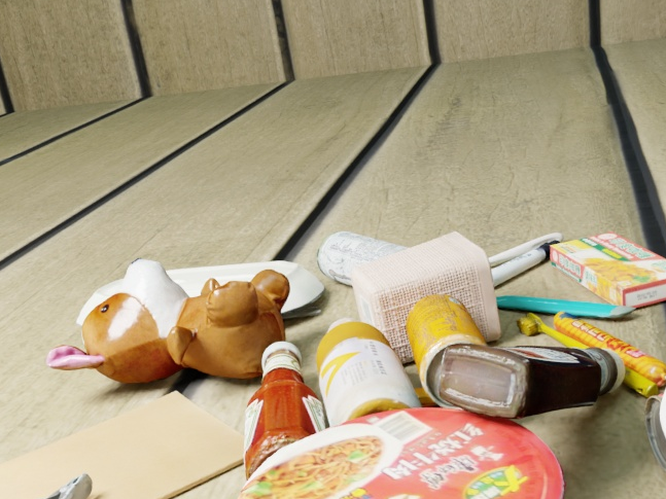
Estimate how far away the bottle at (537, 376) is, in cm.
67.1
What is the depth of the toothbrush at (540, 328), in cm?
80.4
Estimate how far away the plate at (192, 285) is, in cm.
102.0
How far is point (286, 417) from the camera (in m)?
0.703
